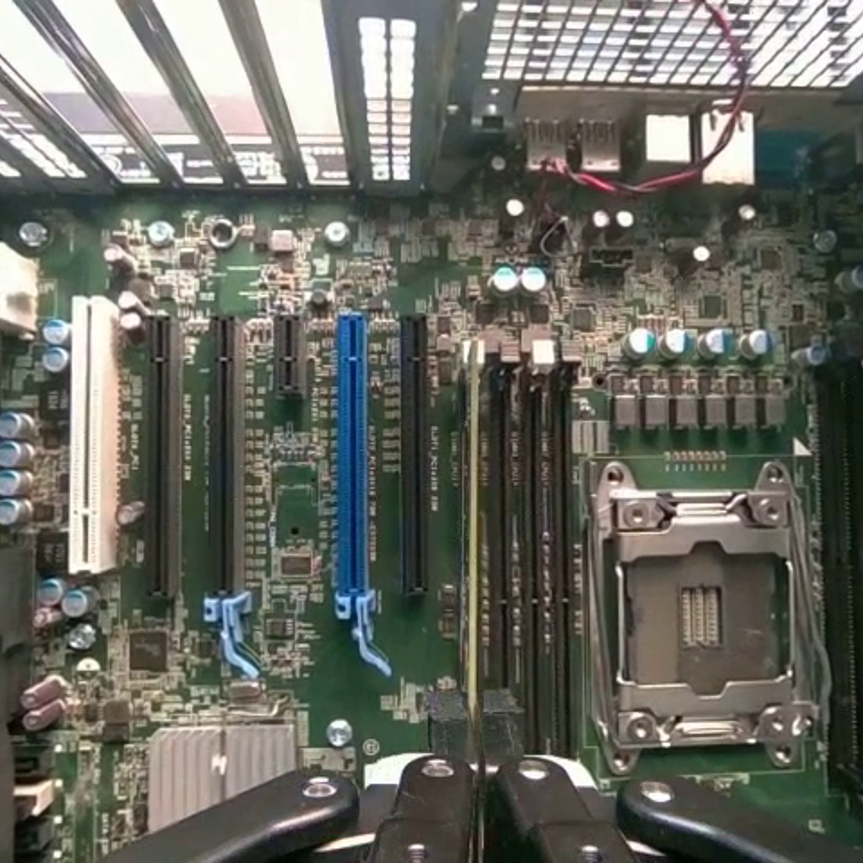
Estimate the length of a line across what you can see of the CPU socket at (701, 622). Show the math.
Real size ≈ 8.4 cm
Edges: (699, 491), (704, 745)
Size in pixels = sqrt((704 - 699)^2 + (745 - 491)^2) = 254 px
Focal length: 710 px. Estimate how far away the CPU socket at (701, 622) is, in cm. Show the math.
Depth = focal length * real size / size in pixels = 710 * 8.4 / 254 = 23.5 cm
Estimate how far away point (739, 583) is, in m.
0.238
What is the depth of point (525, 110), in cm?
22.1
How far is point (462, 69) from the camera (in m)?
0.199
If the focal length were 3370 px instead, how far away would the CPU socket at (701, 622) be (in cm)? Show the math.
Depth = focal length * real size / size in pixels = 3370 * 8.4 / 254 = 111.4 cm
